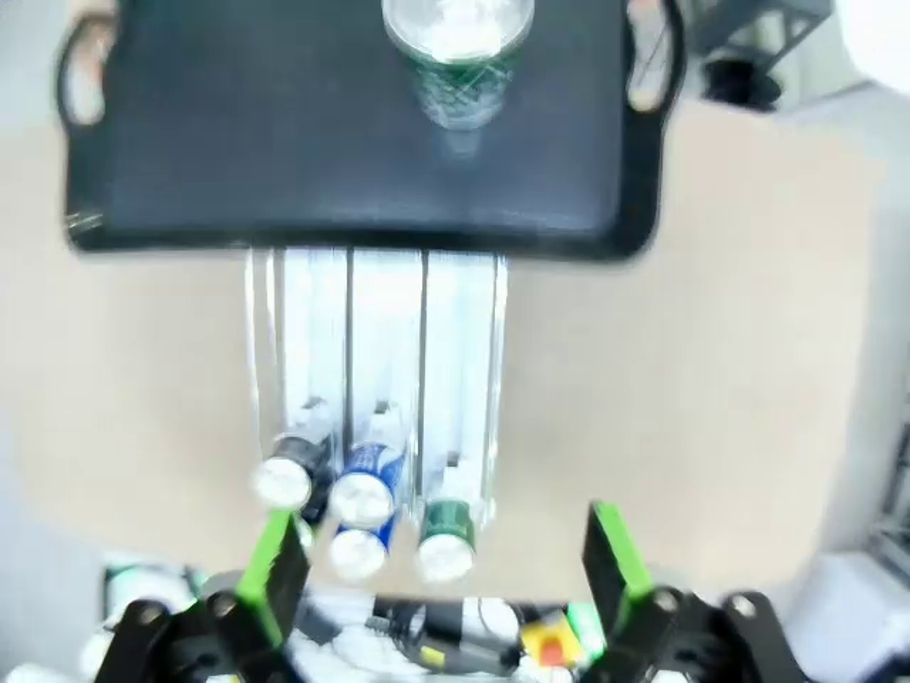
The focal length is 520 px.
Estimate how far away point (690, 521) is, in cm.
56.6
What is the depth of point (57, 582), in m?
1.511
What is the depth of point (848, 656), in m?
1.216
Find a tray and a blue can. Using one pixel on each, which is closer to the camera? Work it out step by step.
Tray: at (263, 121), depth ≈ 30.0 cm
Blue can: at (364, 491), depth ≈ 40.7 cm
Compare the depths: 30.0 < 40.7
Closer to the camera: tray
